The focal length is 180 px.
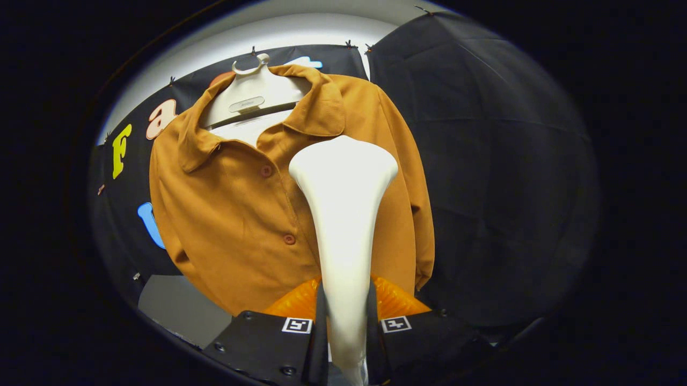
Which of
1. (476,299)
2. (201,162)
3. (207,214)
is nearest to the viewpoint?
(201,162)

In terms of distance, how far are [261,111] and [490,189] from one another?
0.631 metres

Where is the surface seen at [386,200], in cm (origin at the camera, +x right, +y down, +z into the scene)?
(5.1, 0.0, 23.0)

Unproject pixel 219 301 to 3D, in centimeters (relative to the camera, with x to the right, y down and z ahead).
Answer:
(-21.5, 19.6, 18.3)

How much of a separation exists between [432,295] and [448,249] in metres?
0.380

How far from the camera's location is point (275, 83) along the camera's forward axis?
0.582ft

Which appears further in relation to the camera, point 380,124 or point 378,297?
point 380,124

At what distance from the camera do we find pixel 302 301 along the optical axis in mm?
89

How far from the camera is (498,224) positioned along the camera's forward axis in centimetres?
41.6

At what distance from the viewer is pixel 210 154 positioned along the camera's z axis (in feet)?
0.490

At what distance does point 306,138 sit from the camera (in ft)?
0.620

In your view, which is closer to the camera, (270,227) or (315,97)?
(315,97)

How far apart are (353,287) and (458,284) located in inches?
31.30

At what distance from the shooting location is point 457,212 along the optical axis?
580 mm

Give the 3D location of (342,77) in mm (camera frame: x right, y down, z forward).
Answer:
(-9, -206, 196)

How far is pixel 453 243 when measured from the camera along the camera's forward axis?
2.023 ft

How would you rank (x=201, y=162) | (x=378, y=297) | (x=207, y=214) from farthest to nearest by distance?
1. (x=207, y=214)
2. (x=201, y=162)
3. (x=378, y=297)

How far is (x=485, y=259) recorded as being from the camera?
467 mm

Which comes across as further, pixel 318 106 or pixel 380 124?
pixel 380 124

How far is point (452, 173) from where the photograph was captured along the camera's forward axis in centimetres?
56.8

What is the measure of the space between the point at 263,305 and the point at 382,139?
34.3 cm

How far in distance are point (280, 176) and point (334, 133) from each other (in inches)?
3.38

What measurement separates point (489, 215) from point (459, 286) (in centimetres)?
41.4
